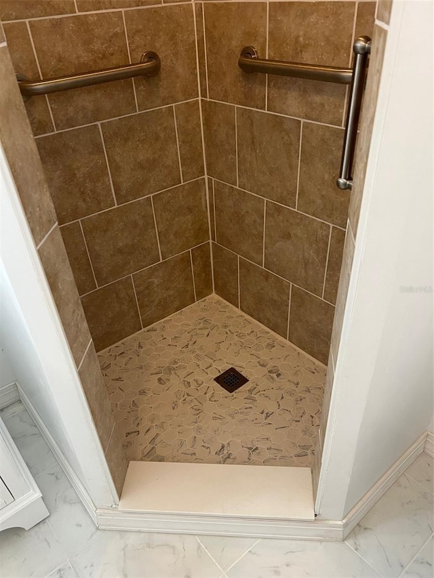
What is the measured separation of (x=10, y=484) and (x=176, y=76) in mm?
1387

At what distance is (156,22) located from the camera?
54.5 inches

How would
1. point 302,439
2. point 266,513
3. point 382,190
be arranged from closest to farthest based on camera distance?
point 382,190 → point 266,513 → point 302,439

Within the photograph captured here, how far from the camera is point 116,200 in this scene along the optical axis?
5.16 ft

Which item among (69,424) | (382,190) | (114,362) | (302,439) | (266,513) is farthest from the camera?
(114,362)

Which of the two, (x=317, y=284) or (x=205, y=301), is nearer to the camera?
(x=317, y=284)

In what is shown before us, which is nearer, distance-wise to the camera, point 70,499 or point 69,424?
point 69,424

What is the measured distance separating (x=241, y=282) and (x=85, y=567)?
1.16 metres

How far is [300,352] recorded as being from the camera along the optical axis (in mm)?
1750

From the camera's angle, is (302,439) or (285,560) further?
(302,439)

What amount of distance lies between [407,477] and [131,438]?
890 mm

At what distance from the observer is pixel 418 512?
4.10ft

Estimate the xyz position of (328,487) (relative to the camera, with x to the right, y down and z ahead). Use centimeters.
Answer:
(28, 49, 106)

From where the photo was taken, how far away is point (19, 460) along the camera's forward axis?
1234 mm

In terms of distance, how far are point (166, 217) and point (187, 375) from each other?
63 cm

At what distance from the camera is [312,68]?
45.0 inches

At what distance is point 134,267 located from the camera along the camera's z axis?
1749mm

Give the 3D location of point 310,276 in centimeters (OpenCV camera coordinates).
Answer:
(34, -4, 155)

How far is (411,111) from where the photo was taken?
0.54 metres

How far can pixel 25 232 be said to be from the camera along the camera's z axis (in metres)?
0.70

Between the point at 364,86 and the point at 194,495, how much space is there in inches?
44.6

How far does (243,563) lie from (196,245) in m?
1.20

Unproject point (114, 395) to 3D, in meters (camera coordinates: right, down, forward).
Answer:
(-0.39, 0.40, 1.62)
